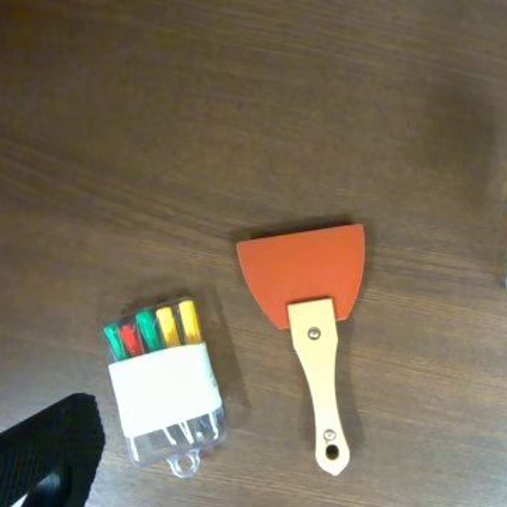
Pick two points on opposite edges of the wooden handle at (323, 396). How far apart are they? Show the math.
Physical size ~ 12.9 cm
Edges: (309, 301), (336, 475)
Size in pixels = sqrt((336 - 309)**2 + (475 - 301)**2) = 176 px
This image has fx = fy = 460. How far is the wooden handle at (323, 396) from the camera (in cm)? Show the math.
Depth = focal length * physical size / size in pixels = 460 * 12.9 / 176 = 33.7 cm
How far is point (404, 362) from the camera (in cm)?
35.7
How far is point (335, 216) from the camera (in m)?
0.369
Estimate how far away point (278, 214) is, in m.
0.370
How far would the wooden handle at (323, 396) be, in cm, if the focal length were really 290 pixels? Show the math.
Depth = focal length * physical size / size in pixels = 290 * 12.9 / 176 = 21.3 cm
